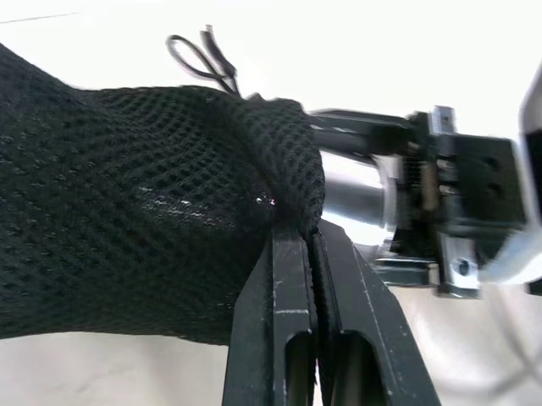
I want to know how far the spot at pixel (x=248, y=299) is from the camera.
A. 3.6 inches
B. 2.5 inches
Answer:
B.
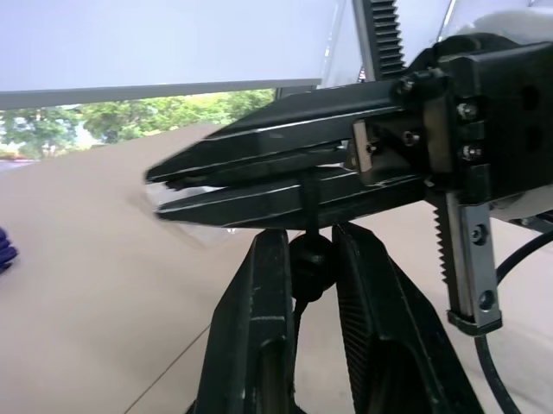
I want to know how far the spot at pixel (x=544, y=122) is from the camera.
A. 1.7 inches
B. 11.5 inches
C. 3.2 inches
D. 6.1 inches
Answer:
C.
